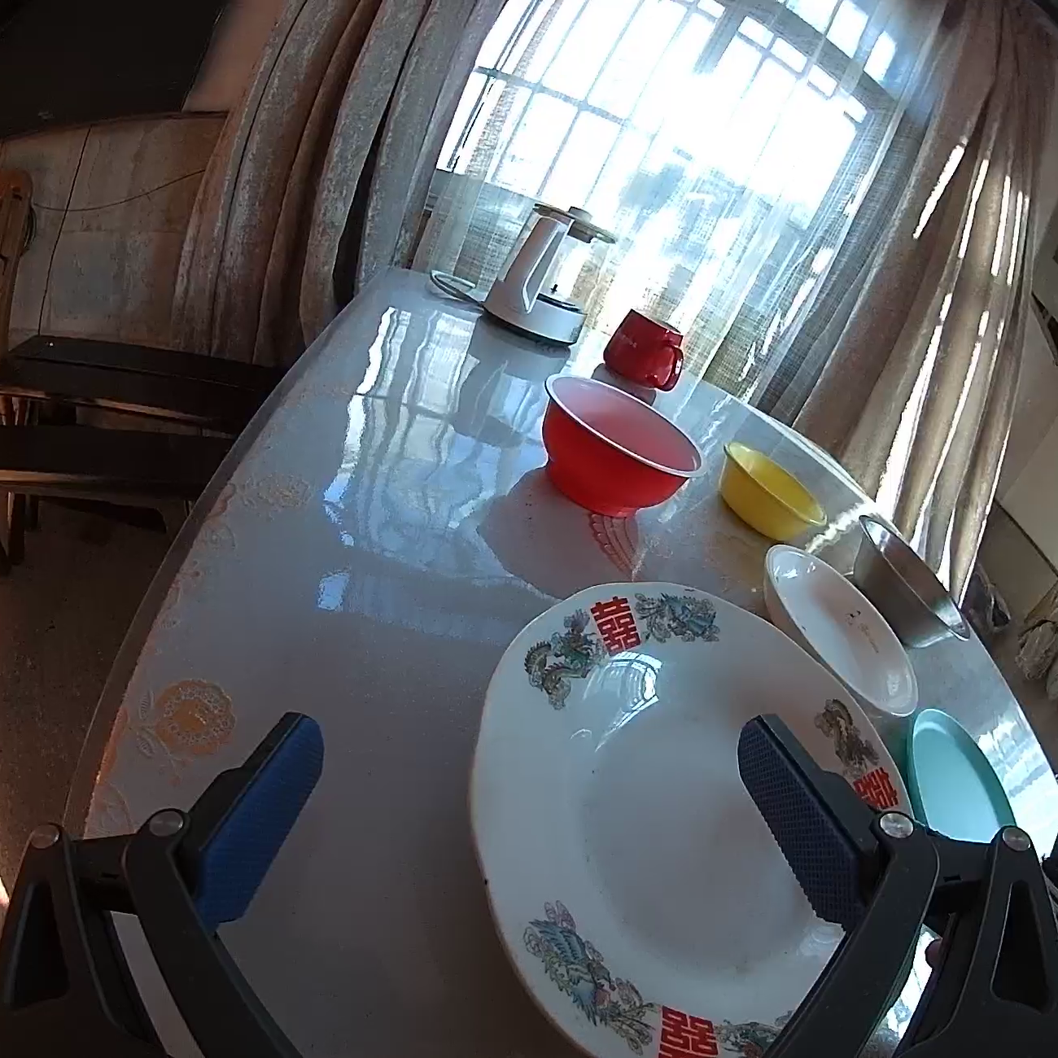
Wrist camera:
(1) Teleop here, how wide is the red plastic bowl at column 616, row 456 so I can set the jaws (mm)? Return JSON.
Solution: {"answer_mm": 87}
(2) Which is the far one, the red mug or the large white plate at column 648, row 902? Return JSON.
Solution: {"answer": "red mug"}
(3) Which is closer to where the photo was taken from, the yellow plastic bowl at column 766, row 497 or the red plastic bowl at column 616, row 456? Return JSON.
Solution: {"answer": "red plastic bowl"}
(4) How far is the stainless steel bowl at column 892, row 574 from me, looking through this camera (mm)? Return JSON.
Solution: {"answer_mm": 356}
